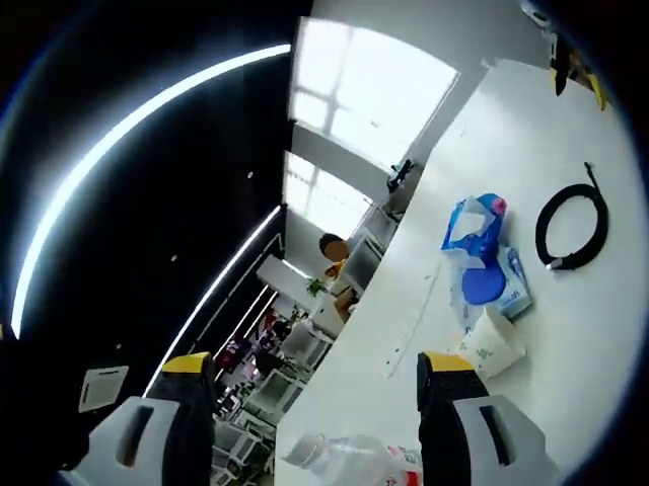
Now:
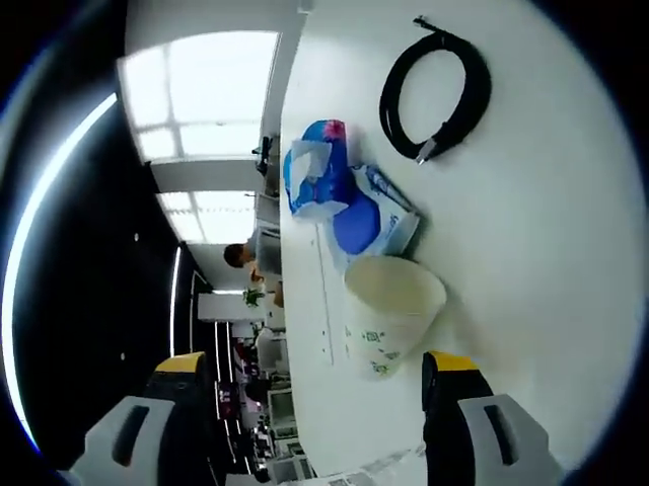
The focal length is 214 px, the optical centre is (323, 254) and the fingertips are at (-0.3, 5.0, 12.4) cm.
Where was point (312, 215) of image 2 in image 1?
[454, 258]
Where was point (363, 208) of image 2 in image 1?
[495, 275]
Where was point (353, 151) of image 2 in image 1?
[504, 230]
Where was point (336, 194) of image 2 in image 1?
[483, 255]
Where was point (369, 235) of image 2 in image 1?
[492, 296]
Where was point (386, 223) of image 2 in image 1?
[508, 294]
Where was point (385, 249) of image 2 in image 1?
[502, 310]
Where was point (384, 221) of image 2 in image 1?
[507, 292]
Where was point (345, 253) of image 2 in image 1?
[464, 300]
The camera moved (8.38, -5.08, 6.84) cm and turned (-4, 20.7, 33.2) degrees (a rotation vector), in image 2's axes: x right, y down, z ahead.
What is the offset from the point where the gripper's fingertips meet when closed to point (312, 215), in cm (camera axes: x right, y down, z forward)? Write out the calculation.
Match in image 1: (454, 258)
Lens distortion: too large to triangulate
Depth ≈ 29.9 cm
Right of the camera ≈ -1.5 cm
Down from the camera ≈ -5.6 cm
From the fingertips = (right, down, depth) − fingertips = (-1.5, -5.6, 29.9) − (-0.3, 5.0, 12.4) = (-1.2, -10.6, 17.5) cm
Between the fingers? no
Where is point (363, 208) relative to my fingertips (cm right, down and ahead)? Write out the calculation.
Match in image 1: (495, 275)
Lens distortion: too large to triangulate
Depth ≈ 23.6 cm
Right of the camera ≈ 4.5 cm
Down from the camera ≈ -5.3 cm
From the fingertips = (right, down, depth) − fingertips = (4.5, -5.3, 23.6) − (-0.3, 5.0, 12.4) = (4.8, -10.3, 11.2) cm
Between the fingers? no
